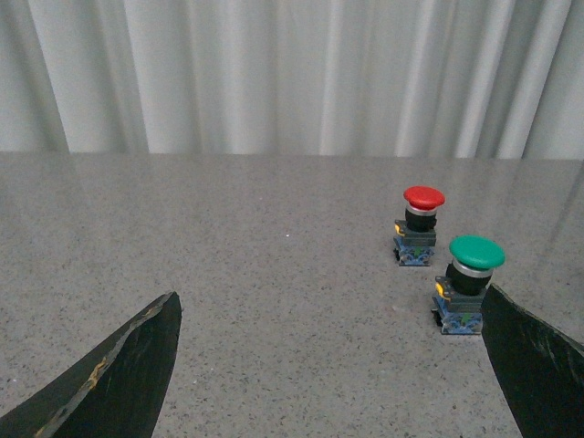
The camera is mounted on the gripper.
**Estimate depth: the point at <303, 310>.
Options: 17.3 cm | 31.6 cm | 57.5 cm**
31.6 cm

**Estimate depth: the point at <411, 373>.
Options: 46.7 cm | 14.5 cm | 8.0 cm | 26.0 cm**
26.0 cm

**Estimate depth: the point at <583, 138>.
Options: 142.2 cm | 66.1 cm | 30.7 cm**
66.1 cm

**Estimate depth: the point at <464, 68>.
Options: 34.2 cm | 61.1 cm**
61.1 cm

**Estimate depth: the point at <124, 26>.
Options: 36.1 cm | 58.0 cm**
58.0 cm

